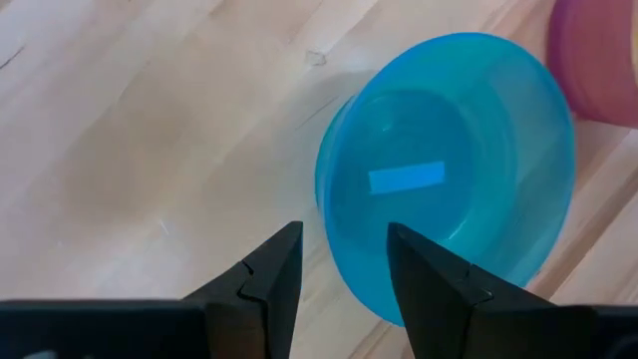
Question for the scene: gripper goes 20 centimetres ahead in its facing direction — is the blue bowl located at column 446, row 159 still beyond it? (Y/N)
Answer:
N
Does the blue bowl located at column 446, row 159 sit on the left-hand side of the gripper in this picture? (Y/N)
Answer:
N
